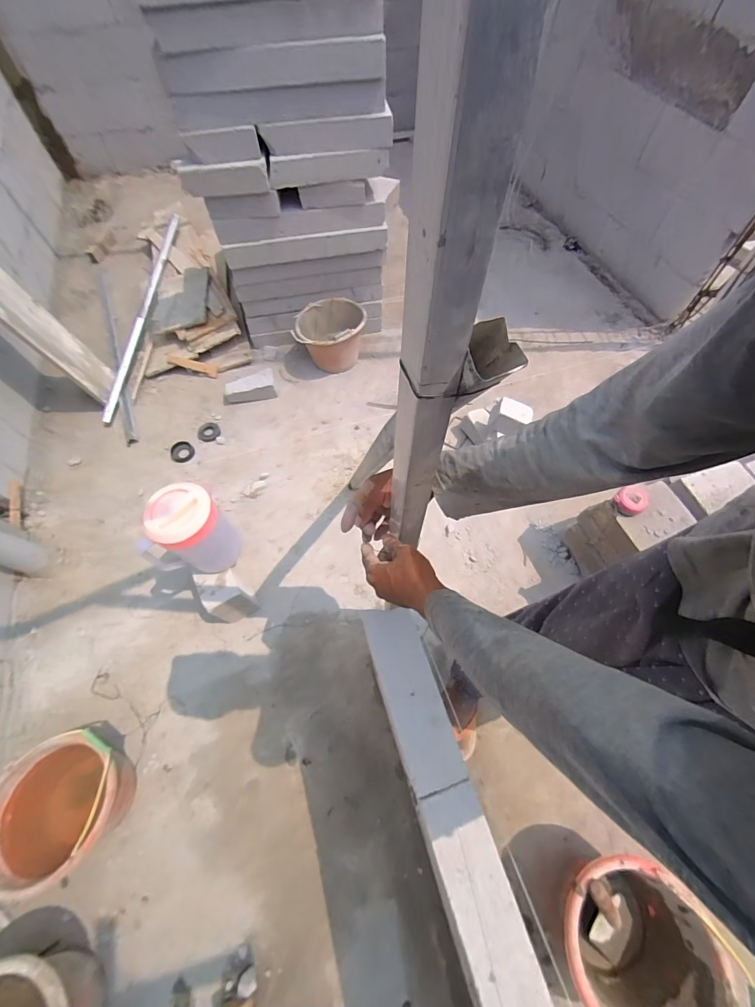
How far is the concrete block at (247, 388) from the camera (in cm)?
161.2
